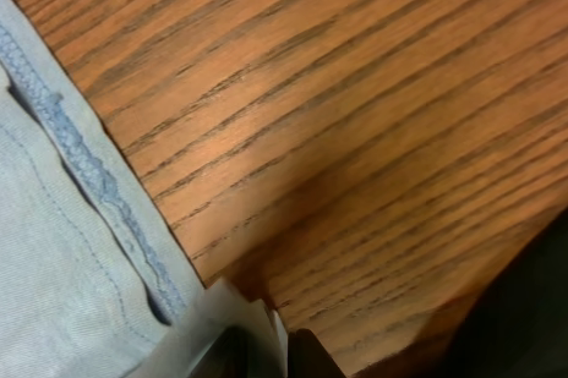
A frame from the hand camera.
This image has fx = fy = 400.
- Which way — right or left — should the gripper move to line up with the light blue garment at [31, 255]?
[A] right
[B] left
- [B]
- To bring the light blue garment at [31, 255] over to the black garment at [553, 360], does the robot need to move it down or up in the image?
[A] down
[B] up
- [A]
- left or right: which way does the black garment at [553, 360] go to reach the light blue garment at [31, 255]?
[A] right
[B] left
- [B]
